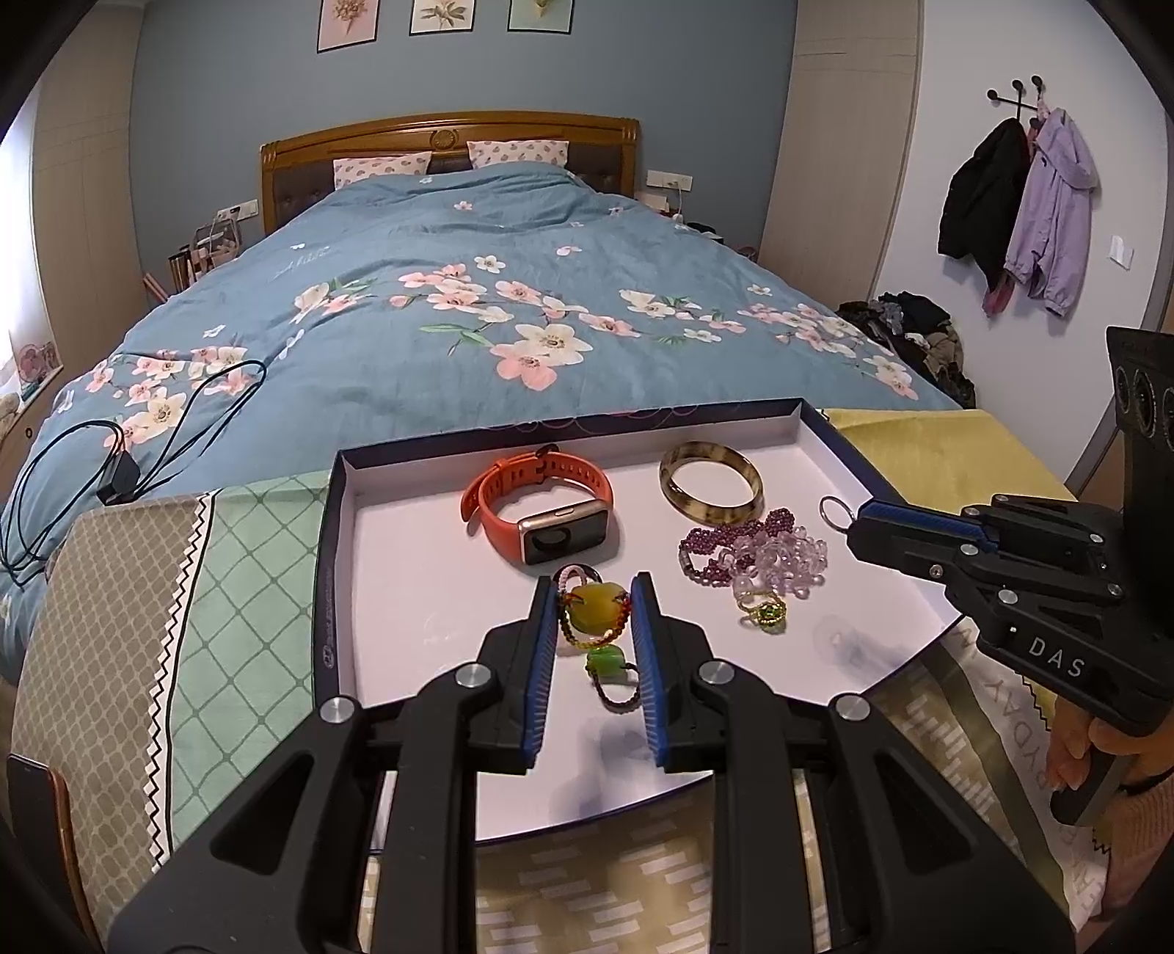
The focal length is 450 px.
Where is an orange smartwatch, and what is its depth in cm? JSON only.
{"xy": [564, 531], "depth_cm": 19.8}
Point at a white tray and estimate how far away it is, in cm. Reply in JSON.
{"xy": [417, 584], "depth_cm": 18.8}
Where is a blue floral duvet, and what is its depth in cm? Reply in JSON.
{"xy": [409, 336], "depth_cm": 45.8}
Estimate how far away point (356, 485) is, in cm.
21.5
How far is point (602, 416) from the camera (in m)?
0.250
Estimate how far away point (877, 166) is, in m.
1.351
